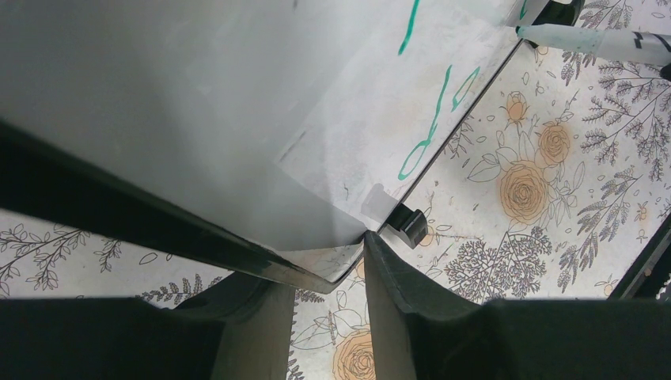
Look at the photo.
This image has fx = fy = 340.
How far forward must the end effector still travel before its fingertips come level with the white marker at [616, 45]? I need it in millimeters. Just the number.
37
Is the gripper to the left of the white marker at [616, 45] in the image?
Yes.
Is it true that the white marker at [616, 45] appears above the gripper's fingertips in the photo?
Yes.
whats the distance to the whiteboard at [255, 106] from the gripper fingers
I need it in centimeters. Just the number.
10.8
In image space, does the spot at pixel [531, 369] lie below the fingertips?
Yes.
